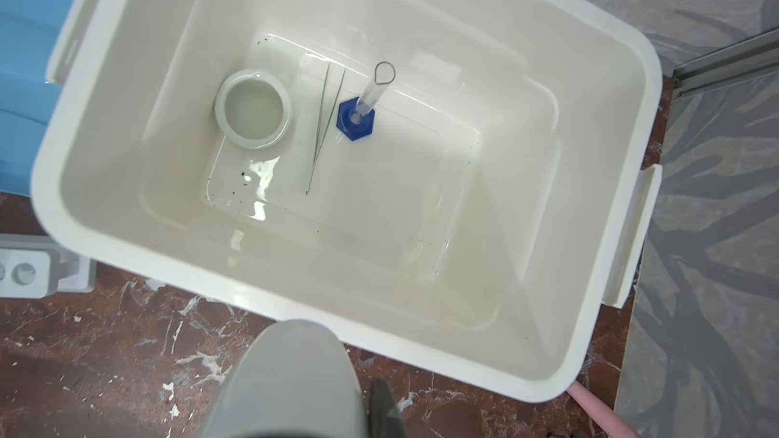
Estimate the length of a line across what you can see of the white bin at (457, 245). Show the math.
Physical span ≈ 36.9 cm
Edge pixels: (68, 22), (649, 214)
Span in pixels = √((649 − 68)² + (214 − 22)²) = 612 px
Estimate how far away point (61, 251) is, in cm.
29.2
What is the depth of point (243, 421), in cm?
6.9
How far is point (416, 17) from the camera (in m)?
0.26
